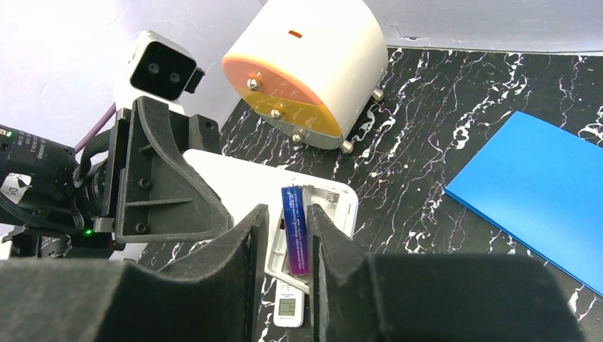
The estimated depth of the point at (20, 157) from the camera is 9 inches.
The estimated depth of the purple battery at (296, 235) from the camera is 6 inches.
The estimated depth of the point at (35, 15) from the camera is 20 inches.
